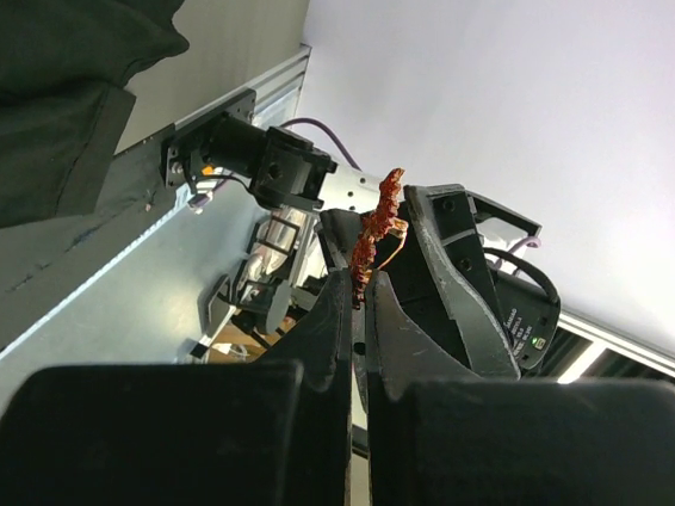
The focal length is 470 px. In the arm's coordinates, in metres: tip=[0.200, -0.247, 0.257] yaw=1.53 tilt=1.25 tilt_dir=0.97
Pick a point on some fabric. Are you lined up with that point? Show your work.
Fabric: at (70, 17)
Going straight down, the gripper lands: left of the picture
Gap right in the picture ≈ 0.093 m
Gap up in the picture ≈ -0.118 m
Picture right, in the arm's axes = (cos(yaw), sin(yaw)) = (cos(1.53), sin(1.53)) = (0.041, 0.999)
Picture up, in the arm's axes = (-sin(yaw), cos(yaw)) = (-0.999, 0.041)
Move = gap right × picture right + gap up × picture up = 0.093 × (0.041, 0.999) + (-0.118) × (-0.999, 0.041) = (0.122, 0.088) m
Target = tip + move = (0.200, -0.247) + (0.122, 0.088) = (0.322, -0.159) m
Length of the move = √(0.122² + 0.088²) = 0.150 m
Lined up (within 0.02 m)? 0.150 ≥ 0.02, so no
